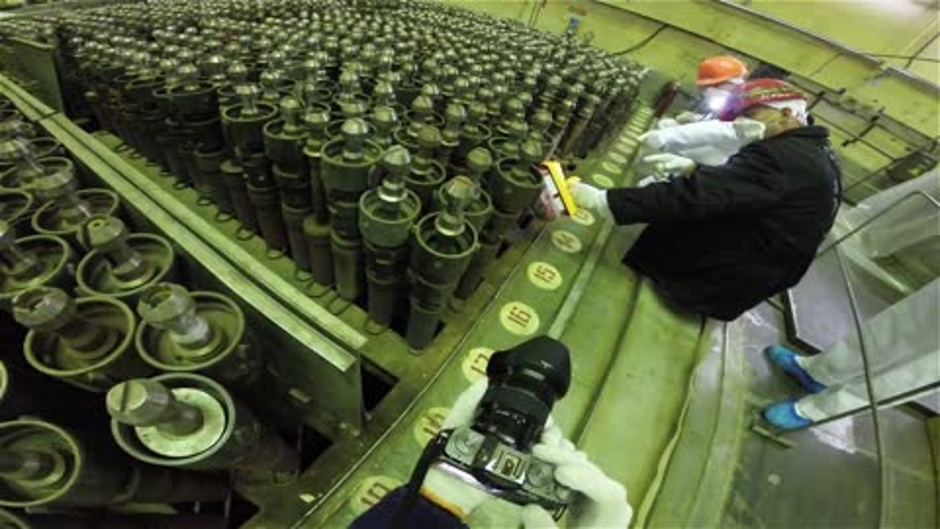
Q1. Work out how long the safety helmet at (760, 96) is.
1: 24 centimeters 2: 36 centimeters 3: 54 centimeters
A1. 1

Q2. Work out how long the blue shoe cover at (792, 367) is.
1: 13 centimeters 2: 54 centimeters 3: 27 centimeters
A2. 3

Q3. Estimate the real-world distance between the safety helmet at (760, 96) and the blue shoe cover at (792, 367).
1: 41 centimeters 2: 104 centimeters 3: 26 centimeters 4: 65 centimeters
A3. 2

Q4. What's the distance from my viewpoint to the safety helmet at (760, 96)?
1: 426 centimeters 2: 258 centimeters 3: 156 centimeters
A4. 3

